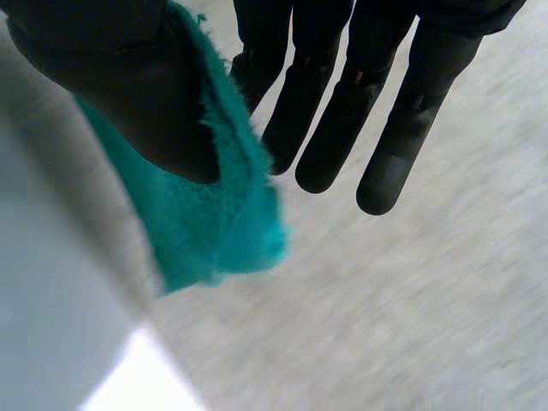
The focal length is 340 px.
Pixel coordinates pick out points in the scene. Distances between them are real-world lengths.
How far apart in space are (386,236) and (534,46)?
13.36 inches

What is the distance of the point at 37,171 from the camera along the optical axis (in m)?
0.462

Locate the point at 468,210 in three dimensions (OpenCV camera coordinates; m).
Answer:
(0.275, 0.010, 0.465)

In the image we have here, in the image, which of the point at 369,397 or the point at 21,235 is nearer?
the point at 21,235

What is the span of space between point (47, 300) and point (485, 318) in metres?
0.541

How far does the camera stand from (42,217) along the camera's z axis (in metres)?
0.417

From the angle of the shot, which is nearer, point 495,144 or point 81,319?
point 81,319

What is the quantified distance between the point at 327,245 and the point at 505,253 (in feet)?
0.809

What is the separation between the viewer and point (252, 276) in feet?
1.533

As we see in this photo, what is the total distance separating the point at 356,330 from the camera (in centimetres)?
46.2

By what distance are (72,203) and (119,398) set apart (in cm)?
27.3

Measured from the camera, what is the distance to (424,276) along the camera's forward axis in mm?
463

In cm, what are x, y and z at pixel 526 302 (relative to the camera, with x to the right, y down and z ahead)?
(35.1, 13.8, 45.9)

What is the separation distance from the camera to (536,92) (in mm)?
468

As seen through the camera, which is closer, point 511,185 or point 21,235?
point 21,235

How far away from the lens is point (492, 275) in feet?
1.514

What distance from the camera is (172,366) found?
1.513 feet

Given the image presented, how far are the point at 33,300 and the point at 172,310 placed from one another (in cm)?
17.9

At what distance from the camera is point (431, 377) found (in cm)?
45.8

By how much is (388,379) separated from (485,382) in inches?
5.18

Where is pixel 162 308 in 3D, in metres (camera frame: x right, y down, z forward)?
(-0.152, 0.148, 0.469)
